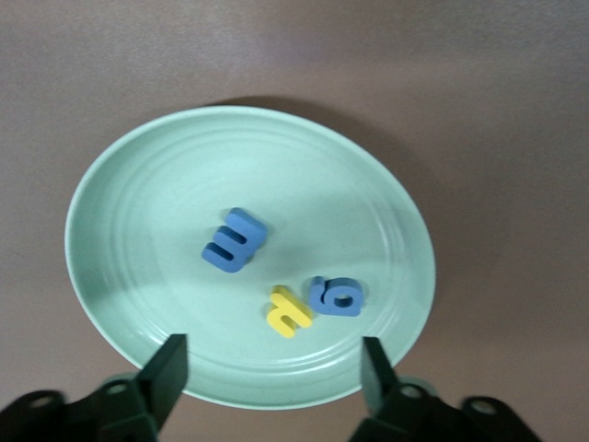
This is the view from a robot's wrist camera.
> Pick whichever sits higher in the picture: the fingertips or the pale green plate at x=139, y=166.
the pale green plate at x=139, y=166
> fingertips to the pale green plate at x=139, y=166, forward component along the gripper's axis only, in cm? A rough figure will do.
2 centimetres
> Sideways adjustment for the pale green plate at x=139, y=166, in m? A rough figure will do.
left 0.07 metres
